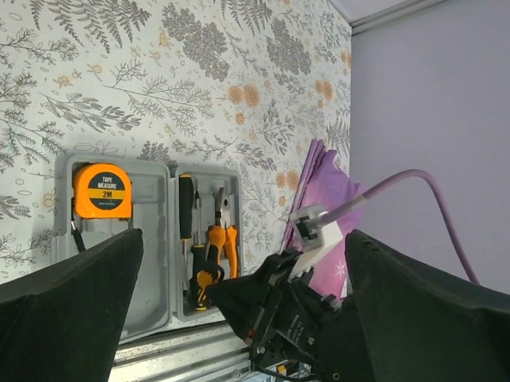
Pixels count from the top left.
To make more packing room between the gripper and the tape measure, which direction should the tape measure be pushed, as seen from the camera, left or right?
left

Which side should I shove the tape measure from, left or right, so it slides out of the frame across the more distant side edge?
left

